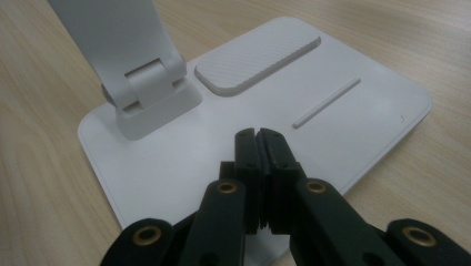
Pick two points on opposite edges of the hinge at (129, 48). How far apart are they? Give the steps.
True size ≈ 3.6 cm
Opposite edges: (93, 69), (164, 30)
Size in pixels = √((164 - 93)² + (69 - 30)²) = 81 px
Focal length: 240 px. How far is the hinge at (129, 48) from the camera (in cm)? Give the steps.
Distance = focal length × true size / size in pixels = 240 × 3.6 / 81 = 10.7 cm
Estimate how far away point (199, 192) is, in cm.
10.8
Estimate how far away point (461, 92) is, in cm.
15.3
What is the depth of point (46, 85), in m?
0.184
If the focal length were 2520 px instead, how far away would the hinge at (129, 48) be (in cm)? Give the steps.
Distance = focal length × true size / size in pixels = 2520 × 3.6 / 81 = 112.0 cm
